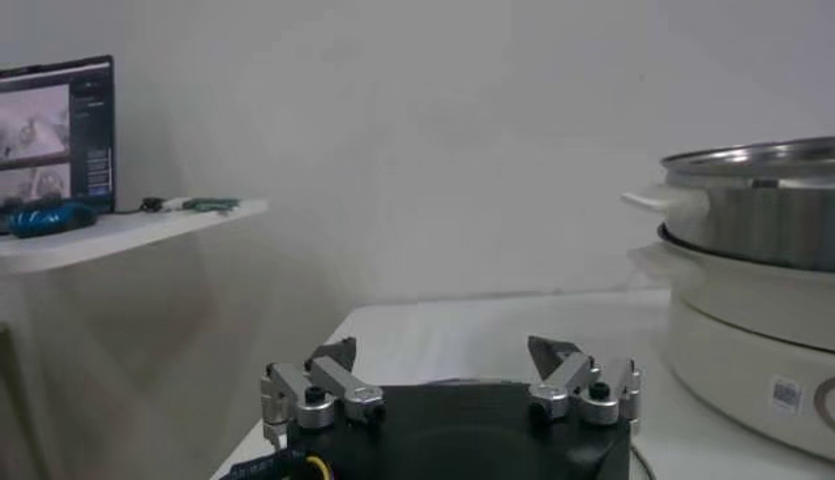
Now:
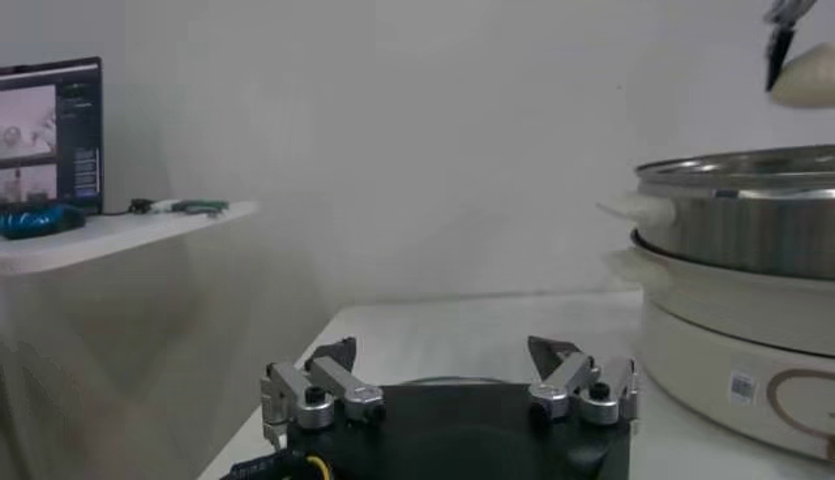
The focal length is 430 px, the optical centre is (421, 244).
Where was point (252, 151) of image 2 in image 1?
[263, 149]
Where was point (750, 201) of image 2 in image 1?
[792, 191]
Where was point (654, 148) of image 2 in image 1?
[678, 140]
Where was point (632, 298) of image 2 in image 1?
[659, 296]
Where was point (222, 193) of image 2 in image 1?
[232, 191]
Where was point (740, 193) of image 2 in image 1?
[780, 183]
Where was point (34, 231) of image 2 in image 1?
[44, 229]
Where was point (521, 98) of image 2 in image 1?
[538, 91]
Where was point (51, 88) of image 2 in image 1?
[65, 87]
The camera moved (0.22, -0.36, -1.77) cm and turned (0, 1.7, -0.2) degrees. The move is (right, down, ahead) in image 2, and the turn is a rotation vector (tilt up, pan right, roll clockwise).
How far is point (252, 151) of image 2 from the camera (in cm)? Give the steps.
In image 1: (263, 149)
Lens distortion: small
Corrected for the turn = (263, 149) rotated by (0, -1.7, 0.2) degrees = (249, 147)
Parallax in y = 147 - 151 = -4 px, too small to triangulate
Depth ≈ 75.4 cm
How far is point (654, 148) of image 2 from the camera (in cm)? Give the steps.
In image 1: (678, 140)
Lens distortion: small
Corrected for the turn = (678, 140) rotated by (0, -1.7, 0.2) degrees = (661, 143)
Parallax in x = 661 - 654 = 7 px, too small to triangulate
Depth ≈ 66.6 cm
